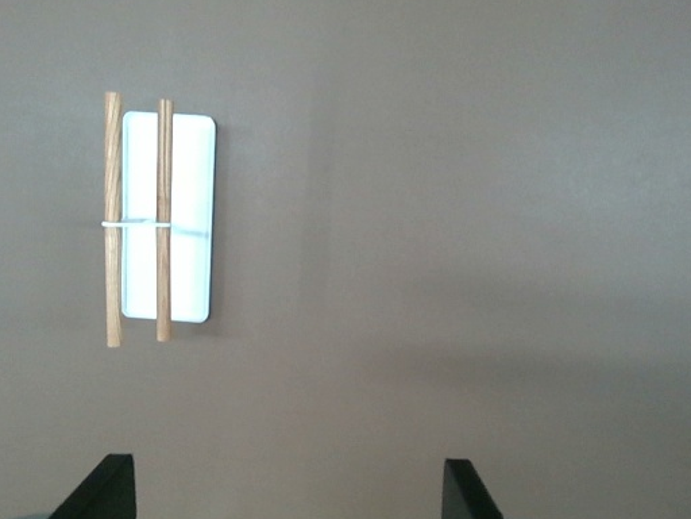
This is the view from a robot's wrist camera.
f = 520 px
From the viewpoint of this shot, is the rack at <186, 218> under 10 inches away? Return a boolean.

False

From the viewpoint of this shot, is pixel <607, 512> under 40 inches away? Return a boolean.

True

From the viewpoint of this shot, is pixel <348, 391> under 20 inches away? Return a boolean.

False

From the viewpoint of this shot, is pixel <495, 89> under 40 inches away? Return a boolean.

True

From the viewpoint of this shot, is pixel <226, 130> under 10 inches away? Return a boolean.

False

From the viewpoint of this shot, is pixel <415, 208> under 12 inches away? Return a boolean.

False

